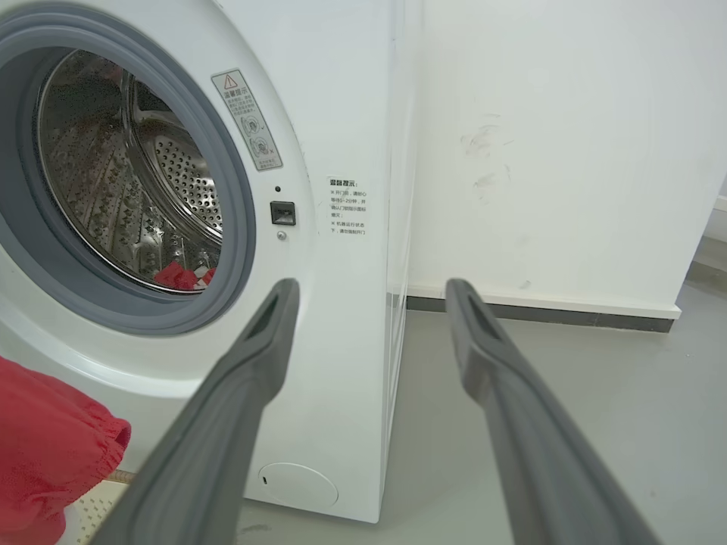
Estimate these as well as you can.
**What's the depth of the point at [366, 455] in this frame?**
approx. 46.4 centimeters

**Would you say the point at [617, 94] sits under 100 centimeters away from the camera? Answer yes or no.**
yes

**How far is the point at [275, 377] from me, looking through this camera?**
approx. 8.9 centimeters

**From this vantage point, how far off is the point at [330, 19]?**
approx. 24.9 centimeters

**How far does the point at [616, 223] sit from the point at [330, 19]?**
approx. 85.8 centimeters

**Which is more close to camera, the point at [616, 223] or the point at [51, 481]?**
the point at [51, 481]

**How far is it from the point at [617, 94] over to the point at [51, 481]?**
approx. 101.5 centimeters

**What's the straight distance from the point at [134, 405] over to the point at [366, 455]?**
approx. 31.7 centimeters

